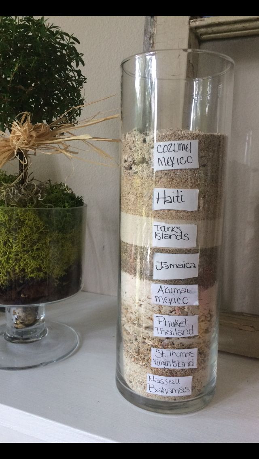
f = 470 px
gripper opening for the layered sand in vase near x=144, y=254:
0.082 m
the glass rim near x=187, y=51 end-to-end length:
0.093 m
the glass cylinder vase near x=171, y=226 physical width:
0.083 m
max dimension of the glass cylinder vase near x=171, y=226:
0.301 m
the layered sand in vase near x=144, y=254 depth value:
0.390 m
